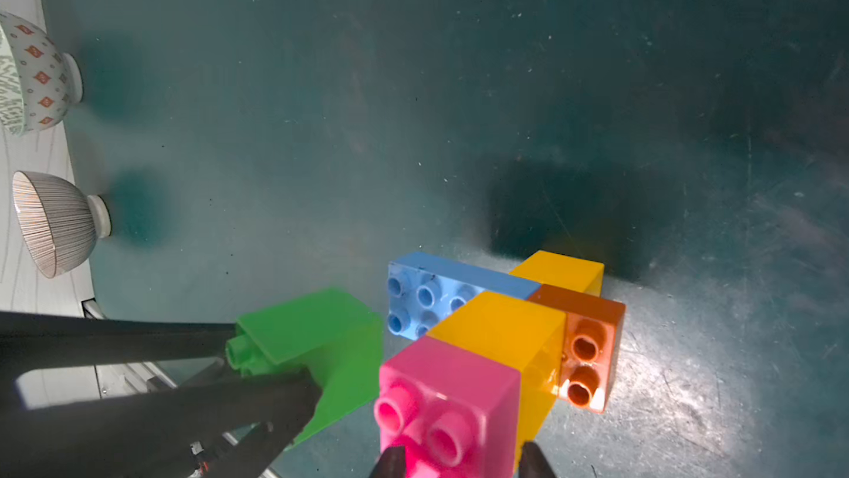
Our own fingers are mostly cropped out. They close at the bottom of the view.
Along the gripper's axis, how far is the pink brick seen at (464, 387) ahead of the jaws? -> About 0.8 cm along the axis.
